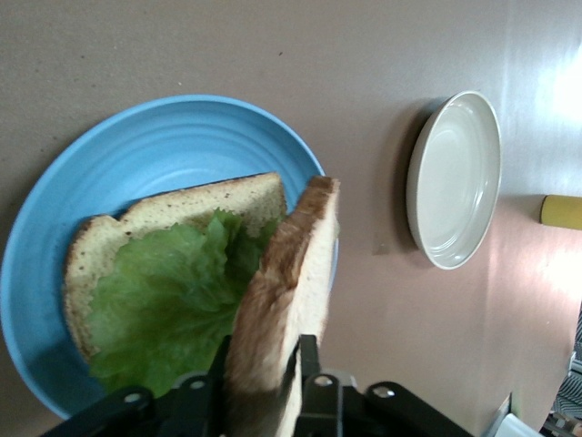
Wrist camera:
how much distance between gripper fingers and the slice located at column 284, row 305
I need it in centimetres. Digits only. -> 4.5
What horizontal-and-vertical displacement aligns the gripper with the lettuce in centimetres? Digits only. Positive means right and up. -> [-5.6, 1.8]
How far laterally do the gripper fingers have to travel to be aligned with the blue plate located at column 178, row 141 in centimetres? Digits only. Use signs: + is right. -> -5.5
I want to point straight at the blue plate. In my camera view, up or down? -> up
how far in front of the tool tip is the lettuce, along the approach
I need it in centimetres. Digits only. -> 2.0
Camera distance of the blue plate in centimetres? Digits only. -> 19.8
